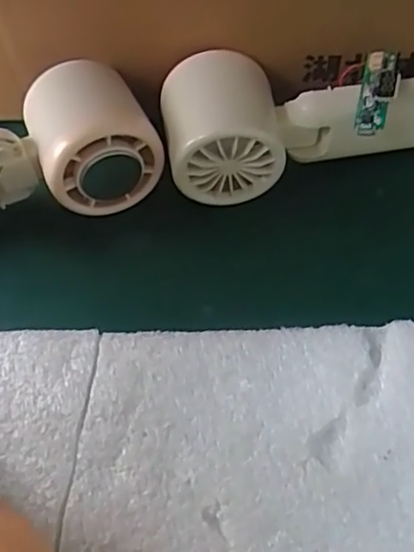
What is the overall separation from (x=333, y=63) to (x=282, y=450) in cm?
19.2

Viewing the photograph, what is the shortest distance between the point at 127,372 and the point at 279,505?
0.081 m

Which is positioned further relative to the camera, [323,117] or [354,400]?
[323,117]

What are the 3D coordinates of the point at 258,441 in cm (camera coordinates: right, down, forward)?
(2.0, 6.5, 24.0)

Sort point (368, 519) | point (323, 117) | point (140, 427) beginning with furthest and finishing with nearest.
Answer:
point (323, 117) → point (140, 427) → point (368, 519)

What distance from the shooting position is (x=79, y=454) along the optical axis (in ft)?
0.790

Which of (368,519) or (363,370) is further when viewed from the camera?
(363,370)

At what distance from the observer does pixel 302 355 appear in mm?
257

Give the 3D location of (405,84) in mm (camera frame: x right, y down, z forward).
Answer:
(96, -93, 295)

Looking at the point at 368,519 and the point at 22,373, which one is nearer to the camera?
the point at 368,519

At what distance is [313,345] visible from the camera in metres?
0.258

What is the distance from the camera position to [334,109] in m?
0.294

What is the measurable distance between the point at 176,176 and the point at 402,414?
0.485 ft

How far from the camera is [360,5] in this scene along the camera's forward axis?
0.292 meters

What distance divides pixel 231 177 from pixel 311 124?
0.153ft

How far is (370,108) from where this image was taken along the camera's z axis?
286 millimetres

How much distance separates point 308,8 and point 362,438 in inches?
8.21

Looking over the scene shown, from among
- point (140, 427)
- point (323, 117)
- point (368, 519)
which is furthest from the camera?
point (323, 117)

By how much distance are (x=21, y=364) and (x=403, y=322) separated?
161 mm

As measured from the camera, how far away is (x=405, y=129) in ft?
1.038

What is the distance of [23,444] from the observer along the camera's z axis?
244mm

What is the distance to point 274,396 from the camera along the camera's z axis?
9.80 inches

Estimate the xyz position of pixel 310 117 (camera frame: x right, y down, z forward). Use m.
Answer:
(0.050, -0.076, 0.296)
